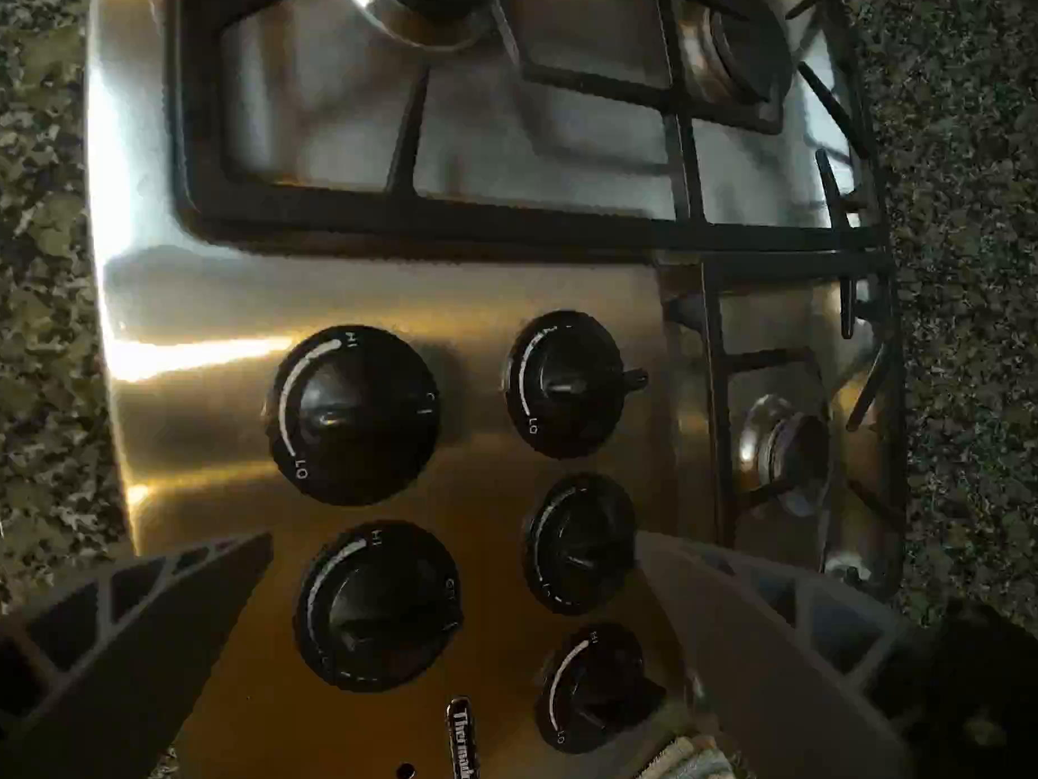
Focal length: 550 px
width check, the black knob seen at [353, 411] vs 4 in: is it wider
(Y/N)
N

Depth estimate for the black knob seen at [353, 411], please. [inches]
7.7 in

